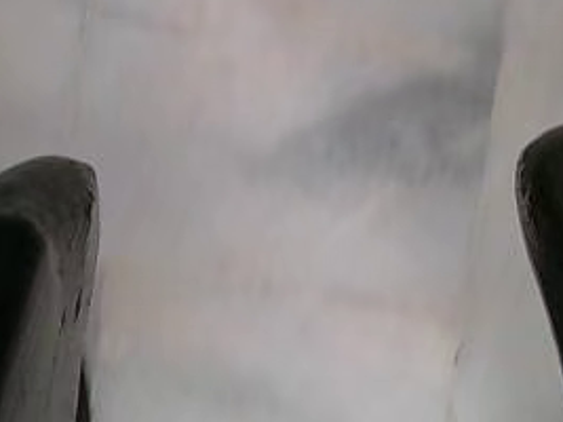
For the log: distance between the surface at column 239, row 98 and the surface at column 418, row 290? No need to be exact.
0.20 metres
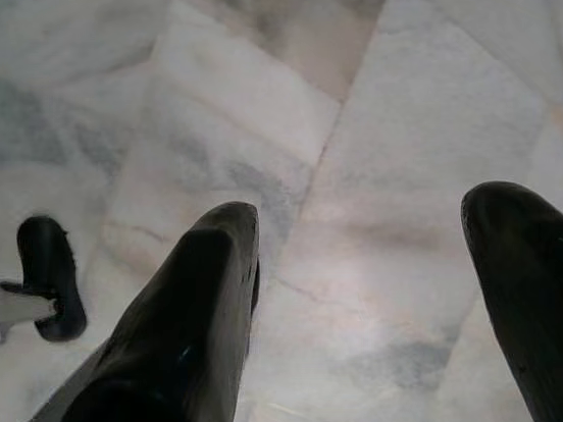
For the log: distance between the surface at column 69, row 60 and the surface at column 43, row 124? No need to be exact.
0.10 metres
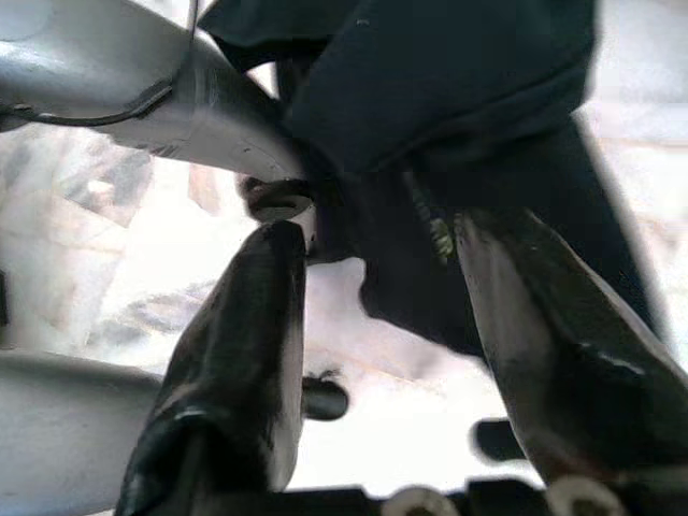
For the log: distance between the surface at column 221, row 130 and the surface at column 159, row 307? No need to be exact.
0.66 metres
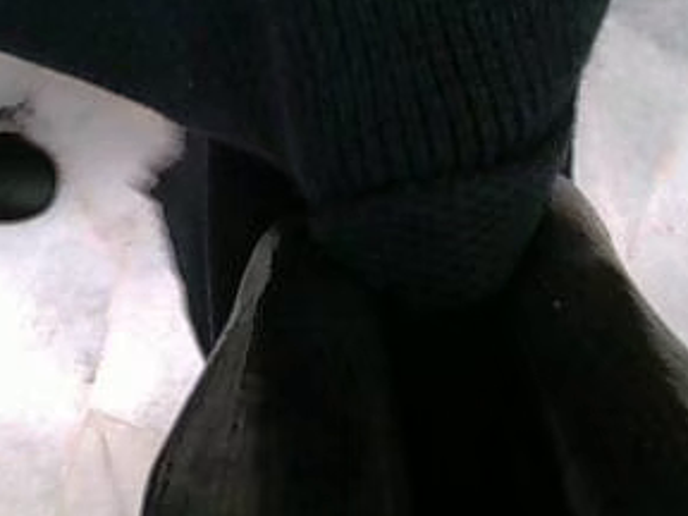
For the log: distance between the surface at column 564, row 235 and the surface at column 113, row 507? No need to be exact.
0.75 metres
